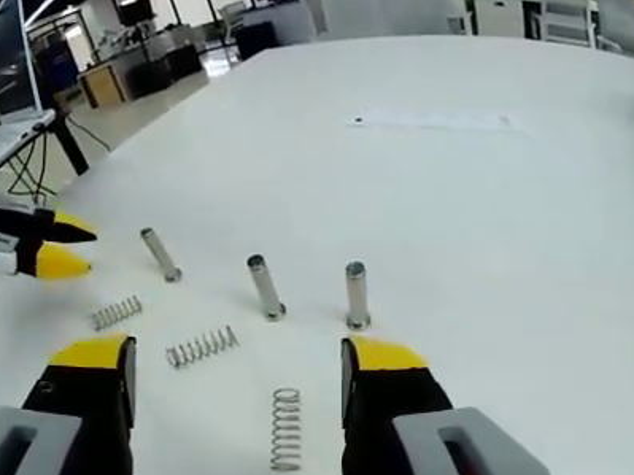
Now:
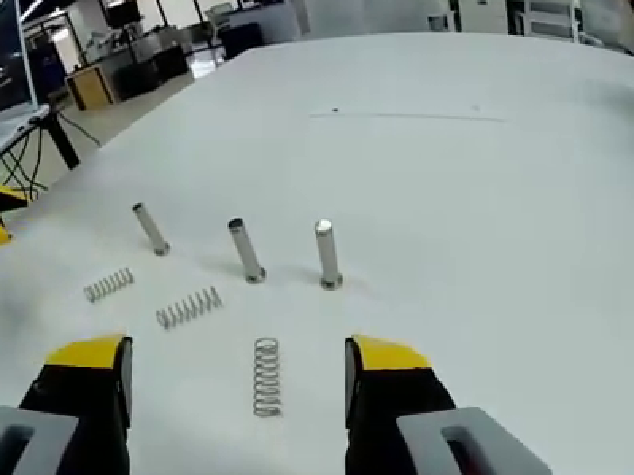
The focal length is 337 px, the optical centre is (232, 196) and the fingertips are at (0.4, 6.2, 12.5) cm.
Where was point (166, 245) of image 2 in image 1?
[177, 271]
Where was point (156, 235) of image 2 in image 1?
[167, 262]
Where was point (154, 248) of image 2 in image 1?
[165, 274]
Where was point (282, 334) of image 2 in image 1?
[302, 383]
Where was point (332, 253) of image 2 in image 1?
[362, 294]
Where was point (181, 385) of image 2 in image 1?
[193, 426]
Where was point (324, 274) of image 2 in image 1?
[351, 314]
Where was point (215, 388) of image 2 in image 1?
[229, 432]
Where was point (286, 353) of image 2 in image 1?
[308, 403]
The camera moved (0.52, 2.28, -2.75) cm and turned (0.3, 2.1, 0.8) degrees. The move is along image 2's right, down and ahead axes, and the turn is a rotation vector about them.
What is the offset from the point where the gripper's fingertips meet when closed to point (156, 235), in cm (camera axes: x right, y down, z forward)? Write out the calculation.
Match in image 1: (167, 262)
Lens distortion: small
Corrected for the turn = (167, 262) rotated by (-0.3, -2.1, -0.8) degrees = (155, 265)
Shift in y = 265 - 235 = 30 px
Pixels from centre = 265 - 196 = 69 px
Depth = (focal length * move down - pixels from centre * move ahead) / shift = (337 * 2.28 - 69 * (-2.75)) / 30 = (768.36 - (-189.75)) / 30 = 958.11 / 30 = 31.9 cm
Right of the camera: about -7.4 cm
Down from the camera: about 3.9 cm
Offset = (right, down, depth) - fingertips = (-7.4, 3.9, 31.9) - (0.4, 6.2, 12.5) = (-7.8, -2.3, 19.4) cm
Between the fingers? no
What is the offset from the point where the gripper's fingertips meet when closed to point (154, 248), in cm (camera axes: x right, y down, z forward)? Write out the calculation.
Match in image 1: (165, 274)
Lens distortion: small
Corrected for the turn = (165, 274) rotated by (-0.3, -2.1, -0.8) degrees = (153, 278)
Shift in y = 278 - 248 = 30 px
Pixels from centre = 278 - 196 = 82 px
Depth = (focal length * move down - pixels from centre * move ahead) / shift = (337 * 2.28 - 82 * (-2.75)) / 30 = (768.36 - (-225.5)) / 30 = 993.86 / 30 = 33.1 cm
Right of the camera: about -7.8 cm
Down from the camera: about 5.3 cm
Offset = (right, down, depth) - fingertips = (-7.8, 5.3, 33.1) - (0.4, 6.2, 12.5) = (-8.2, -0.9, 20.6) cm
Between the fingers? no
